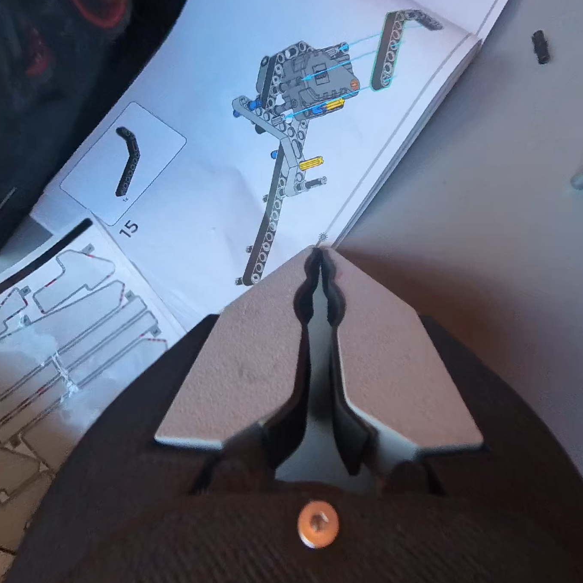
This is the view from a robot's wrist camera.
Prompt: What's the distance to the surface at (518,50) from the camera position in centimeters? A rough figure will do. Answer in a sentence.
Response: The camera is separated from the surface at (518,50) by 16 centimetres.

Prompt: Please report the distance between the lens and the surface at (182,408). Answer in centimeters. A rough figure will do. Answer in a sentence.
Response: From where the picture was taken, the surface at (182,408) is about 7 centimetres away.

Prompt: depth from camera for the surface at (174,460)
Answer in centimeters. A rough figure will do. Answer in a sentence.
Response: The camera is separated from the surface at (174,460) by 6 centimetres.

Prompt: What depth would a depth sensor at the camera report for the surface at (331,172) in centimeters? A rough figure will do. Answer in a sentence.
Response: From where the picture was taken, the surface at (331,172) is about 15 centimetres away.

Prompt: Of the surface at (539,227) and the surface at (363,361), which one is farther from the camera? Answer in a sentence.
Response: From the camera's viewpoint, the farther of the surface at (363,361) and the surface at (539,227) is the surface at (539,227).

